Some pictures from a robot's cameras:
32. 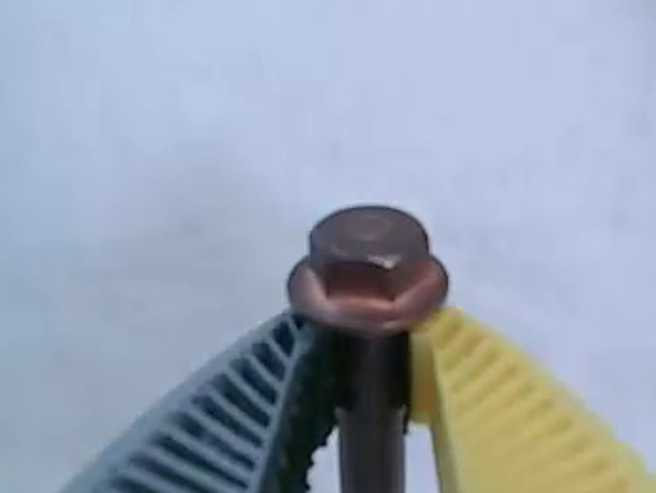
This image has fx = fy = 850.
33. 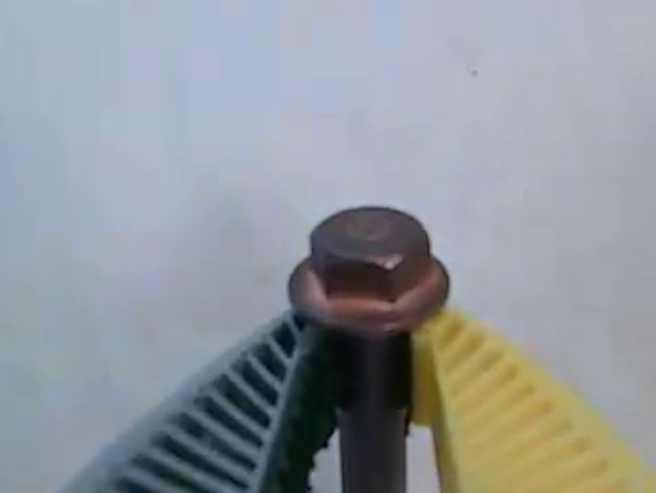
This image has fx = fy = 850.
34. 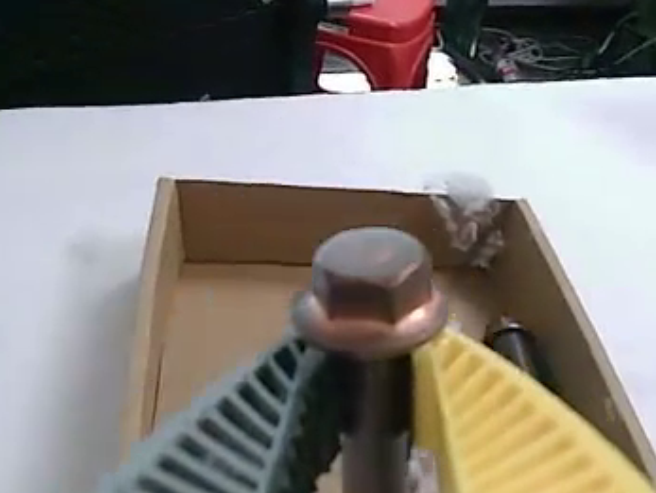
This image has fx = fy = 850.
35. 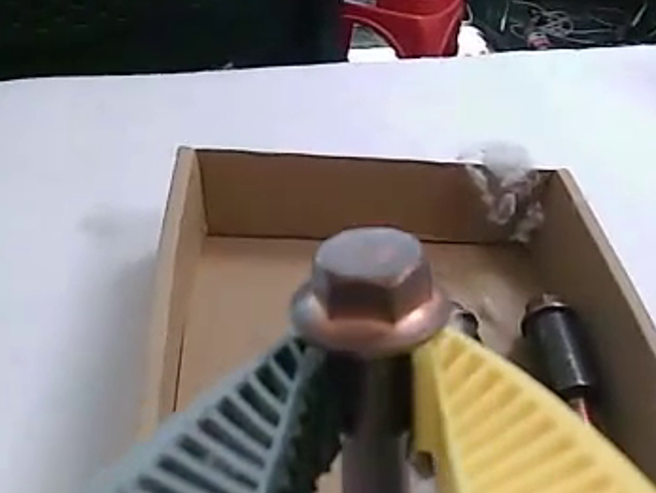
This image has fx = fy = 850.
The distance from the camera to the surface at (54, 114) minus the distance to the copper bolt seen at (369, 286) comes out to 323 millimetres.
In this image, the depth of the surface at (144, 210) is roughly 383 millimetres.
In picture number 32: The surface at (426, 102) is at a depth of 194 millimetres.
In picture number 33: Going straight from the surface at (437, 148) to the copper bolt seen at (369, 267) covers 82 millimetres.
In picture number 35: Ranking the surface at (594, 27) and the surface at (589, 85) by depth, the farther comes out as the surface at (594, 27).
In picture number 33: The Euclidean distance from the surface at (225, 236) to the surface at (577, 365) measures 81 millimetres.
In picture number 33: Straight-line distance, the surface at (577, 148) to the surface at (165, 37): 109 millimetres.
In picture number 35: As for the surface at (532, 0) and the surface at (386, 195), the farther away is the surface at (532, 0).
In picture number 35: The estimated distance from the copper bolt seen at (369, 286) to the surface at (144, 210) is 280 millimetres.
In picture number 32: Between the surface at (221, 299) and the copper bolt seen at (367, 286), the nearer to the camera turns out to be the copper bolt seen at (367, 286).
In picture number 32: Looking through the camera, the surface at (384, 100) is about 197 millimetres away.
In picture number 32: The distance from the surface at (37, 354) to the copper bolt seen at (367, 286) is 122 millimetres.
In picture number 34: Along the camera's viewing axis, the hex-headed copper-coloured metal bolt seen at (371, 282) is 116 millimetres out.
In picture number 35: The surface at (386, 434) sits 123 millimetres from the camera.
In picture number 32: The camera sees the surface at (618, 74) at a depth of 184 millimetres.
